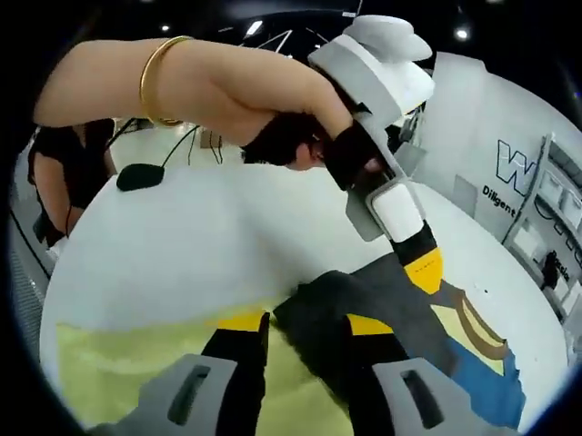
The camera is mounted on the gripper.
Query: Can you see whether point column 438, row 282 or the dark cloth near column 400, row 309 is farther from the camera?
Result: dark cloth near column 400, row 309
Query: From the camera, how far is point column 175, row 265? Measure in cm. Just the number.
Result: 14.4
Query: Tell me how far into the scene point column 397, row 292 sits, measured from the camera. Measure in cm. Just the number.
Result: 17.2
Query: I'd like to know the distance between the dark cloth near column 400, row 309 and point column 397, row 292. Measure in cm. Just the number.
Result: 2.3
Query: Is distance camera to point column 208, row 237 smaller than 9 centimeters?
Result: No.
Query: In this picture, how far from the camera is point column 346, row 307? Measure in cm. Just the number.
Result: 14.3
